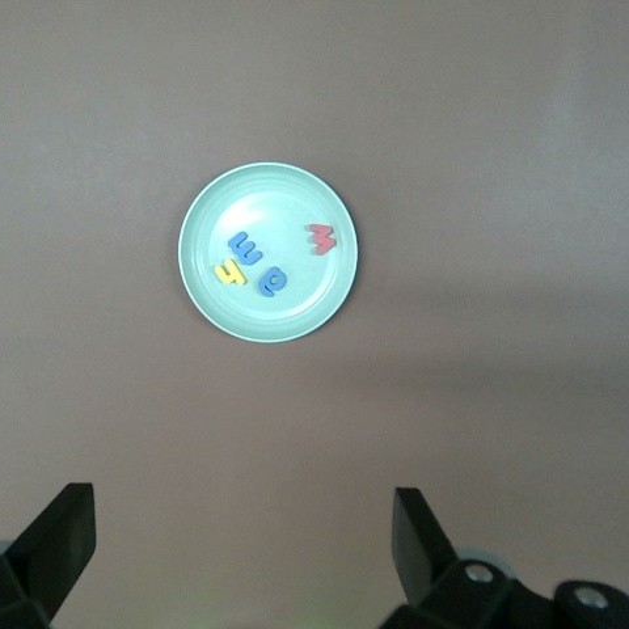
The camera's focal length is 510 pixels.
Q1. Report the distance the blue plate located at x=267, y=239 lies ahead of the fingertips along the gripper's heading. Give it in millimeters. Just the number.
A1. 426

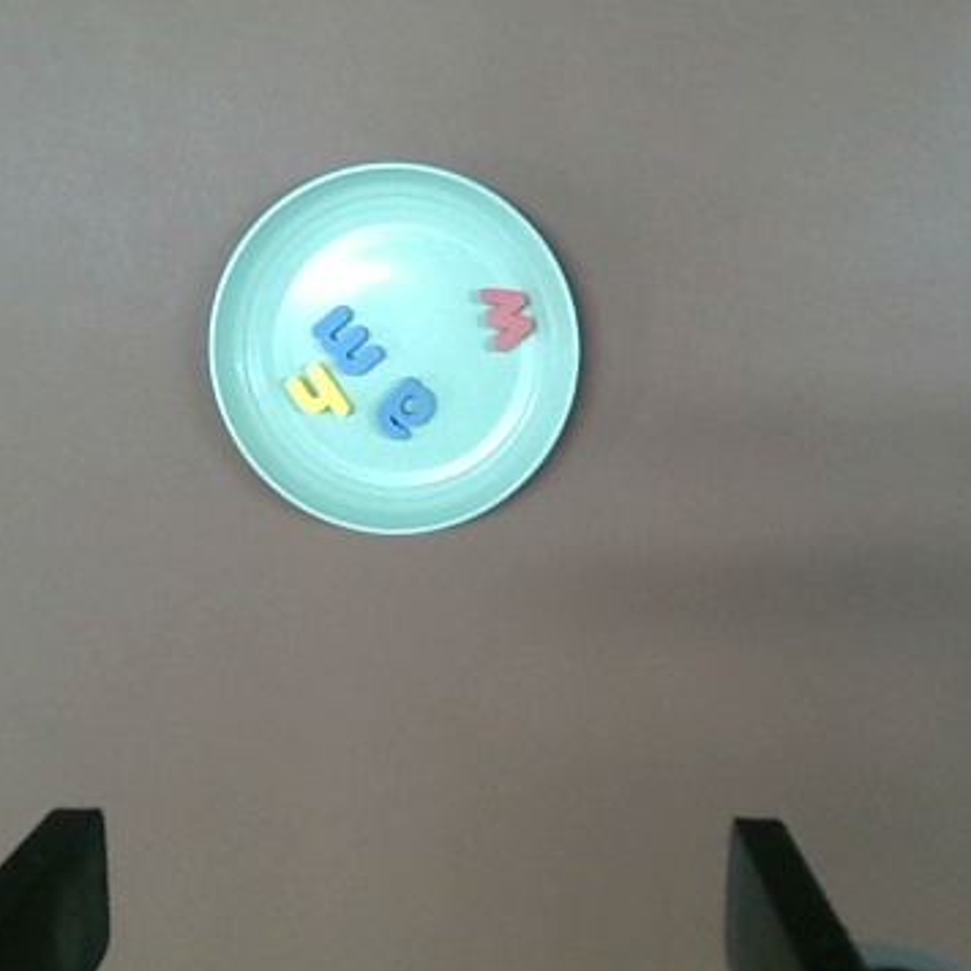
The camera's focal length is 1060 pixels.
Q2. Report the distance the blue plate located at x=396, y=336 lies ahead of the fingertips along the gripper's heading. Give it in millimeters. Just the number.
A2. 431

